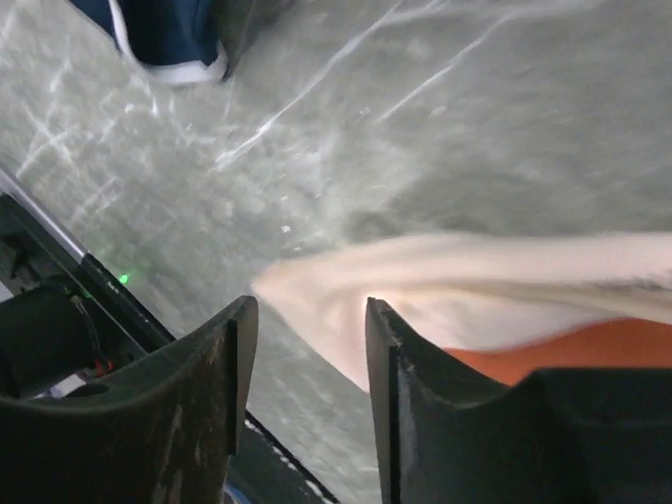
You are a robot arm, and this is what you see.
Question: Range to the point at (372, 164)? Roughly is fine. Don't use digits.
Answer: One hundred ninety-one millimetres.

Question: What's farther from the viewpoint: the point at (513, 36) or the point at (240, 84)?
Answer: The point at (240, 84).

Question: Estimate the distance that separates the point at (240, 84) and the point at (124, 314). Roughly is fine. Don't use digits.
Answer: One hundred seventy-five millimetres.

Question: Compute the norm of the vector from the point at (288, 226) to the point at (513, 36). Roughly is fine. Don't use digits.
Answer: One hundred twenty-three millimetres.

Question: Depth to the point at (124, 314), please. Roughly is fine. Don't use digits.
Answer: Two hundred ninety-five millimetres.

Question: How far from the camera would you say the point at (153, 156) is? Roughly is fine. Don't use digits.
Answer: Two hundred forty-four millimetres.

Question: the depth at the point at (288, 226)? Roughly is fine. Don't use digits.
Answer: Two hundred twenty millimetres.

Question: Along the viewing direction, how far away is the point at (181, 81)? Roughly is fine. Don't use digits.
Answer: Two hundred sixteen millimetres.

